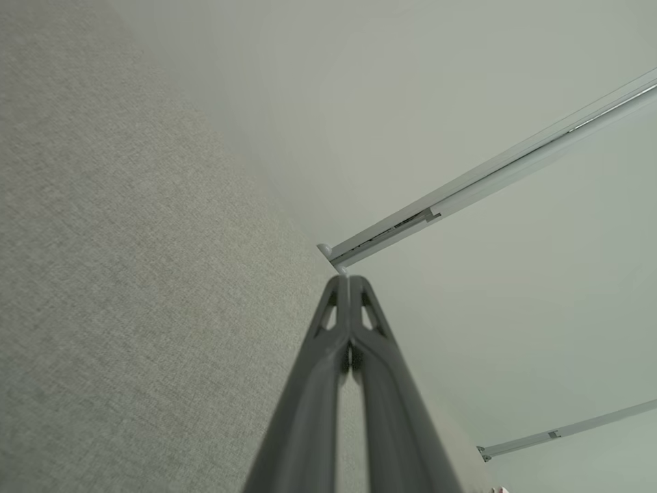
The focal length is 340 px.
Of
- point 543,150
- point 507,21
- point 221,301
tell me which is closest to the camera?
point 221,301

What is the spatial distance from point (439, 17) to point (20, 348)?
691mm

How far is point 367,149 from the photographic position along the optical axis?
0.70 metres

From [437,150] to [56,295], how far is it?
66.5 cm

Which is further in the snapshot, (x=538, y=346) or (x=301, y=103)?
(x=538, y=346)

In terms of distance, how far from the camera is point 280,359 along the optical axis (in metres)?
0.25

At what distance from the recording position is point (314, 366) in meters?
0.07

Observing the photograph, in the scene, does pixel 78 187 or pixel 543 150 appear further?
pixel 543 150

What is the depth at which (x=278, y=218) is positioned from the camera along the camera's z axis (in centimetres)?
38.7

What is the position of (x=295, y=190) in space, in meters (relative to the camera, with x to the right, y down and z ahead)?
(-0.073, -0.126, 0.762)

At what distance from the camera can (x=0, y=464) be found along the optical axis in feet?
0.38

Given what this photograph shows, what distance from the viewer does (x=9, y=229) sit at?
156 millimetres

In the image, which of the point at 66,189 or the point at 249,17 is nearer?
the point at 66,189

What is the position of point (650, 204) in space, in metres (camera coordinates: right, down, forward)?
(0.706, -0.095, 0.669)

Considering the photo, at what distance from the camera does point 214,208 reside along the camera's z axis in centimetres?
29.0

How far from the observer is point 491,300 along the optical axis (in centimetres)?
84.0

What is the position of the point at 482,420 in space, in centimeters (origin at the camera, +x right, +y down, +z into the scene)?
(53.0, 60.1, 108.3)

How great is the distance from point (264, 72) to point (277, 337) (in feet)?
1.85

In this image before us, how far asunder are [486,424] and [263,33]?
1.29 metres

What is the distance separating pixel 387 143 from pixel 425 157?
84mm

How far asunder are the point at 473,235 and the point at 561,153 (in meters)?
0.24

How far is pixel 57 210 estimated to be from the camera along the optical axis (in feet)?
0.58

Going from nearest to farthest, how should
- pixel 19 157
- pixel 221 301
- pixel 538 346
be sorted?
pixel 19 157 < pixel 221 301 < pixel 538 346
